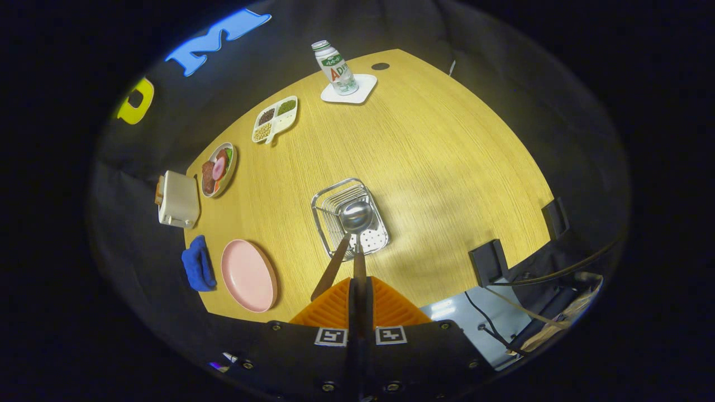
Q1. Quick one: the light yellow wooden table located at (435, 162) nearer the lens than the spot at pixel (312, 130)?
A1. Yep

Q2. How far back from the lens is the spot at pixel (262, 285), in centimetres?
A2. 32.8 cm

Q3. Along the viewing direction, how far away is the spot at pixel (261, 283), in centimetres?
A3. 33.1 cm

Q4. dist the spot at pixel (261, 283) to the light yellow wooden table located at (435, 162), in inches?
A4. 17.7 in

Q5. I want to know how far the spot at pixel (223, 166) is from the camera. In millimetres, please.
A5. 432 mm

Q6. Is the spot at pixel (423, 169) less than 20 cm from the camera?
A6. Nope

